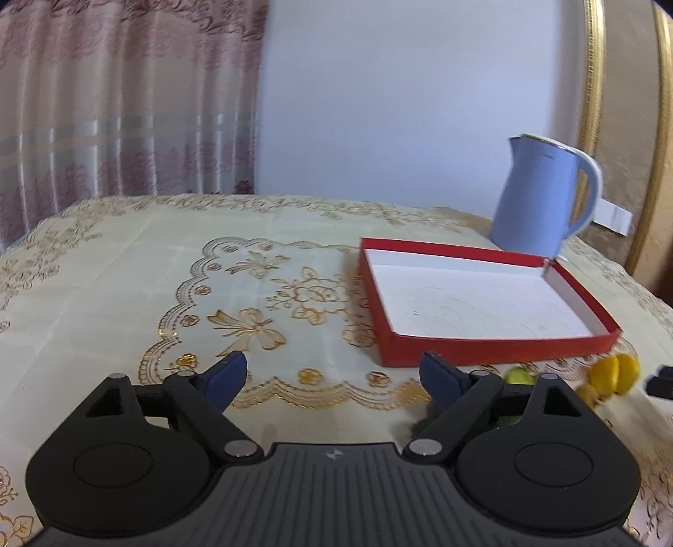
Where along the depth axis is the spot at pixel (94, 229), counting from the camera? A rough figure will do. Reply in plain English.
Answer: Along the camera's viewing axis, the spot at pixel (94, 229) is 41cm out.
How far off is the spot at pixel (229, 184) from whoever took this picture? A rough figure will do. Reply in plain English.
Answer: The distance between the lens and the spot at pixel (229, 184) is 125cm.
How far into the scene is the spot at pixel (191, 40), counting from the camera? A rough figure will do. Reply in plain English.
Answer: Relative to the camera, the spot at pixel (191, 40) sits at a depth of 72cm.
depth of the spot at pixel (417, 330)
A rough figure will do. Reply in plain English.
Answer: From where the picture was taken, the spot at pixel (417, 330) is about 29cm away.
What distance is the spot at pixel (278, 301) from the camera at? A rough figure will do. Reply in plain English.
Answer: The distance between the lens and the spot at pixel (278, 301) is 31cm.
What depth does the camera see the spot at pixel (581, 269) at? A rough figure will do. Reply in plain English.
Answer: The estimated depth of the spot at pixel (581, 269) from the camera is 52cm.
